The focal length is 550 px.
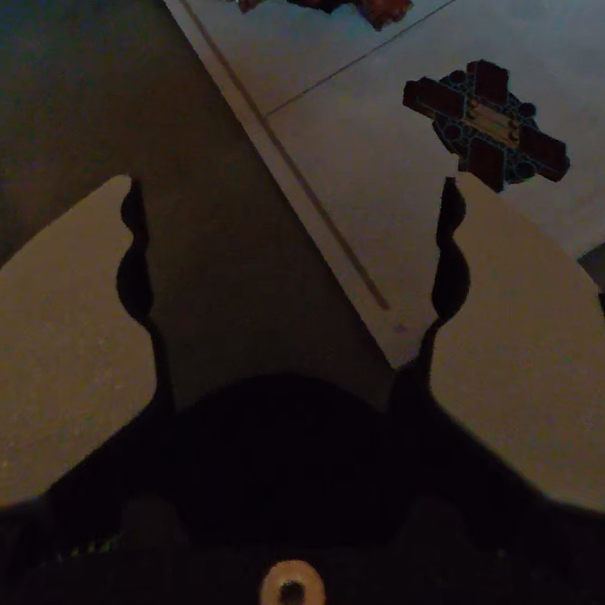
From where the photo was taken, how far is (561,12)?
0.568 feet

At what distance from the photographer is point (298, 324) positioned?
0.172m

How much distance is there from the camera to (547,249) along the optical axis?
0.325 ft

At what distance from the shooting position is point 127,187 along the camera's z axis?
4.40 inches

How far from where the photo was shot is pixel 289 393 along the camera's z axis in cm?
16.2

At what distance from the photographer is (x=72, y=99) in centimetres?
21.2

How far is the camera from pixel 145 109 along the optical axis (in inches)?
7.95
